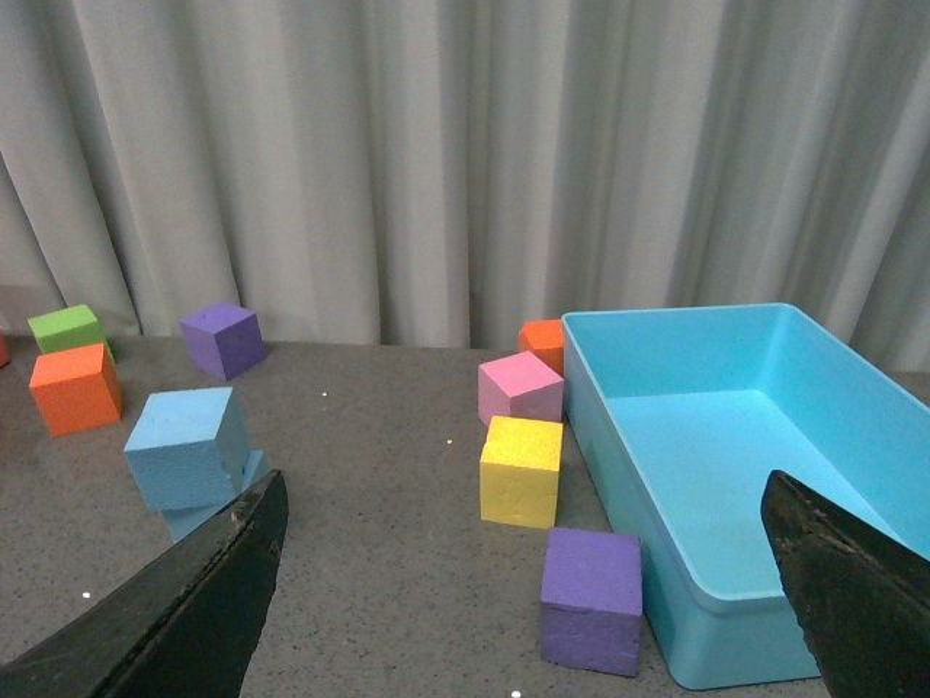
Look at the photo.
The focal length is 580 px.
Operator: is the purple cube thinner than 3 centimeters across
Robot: No.
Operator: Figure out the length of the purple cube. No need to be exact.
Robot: Approx. 8 centimeters.
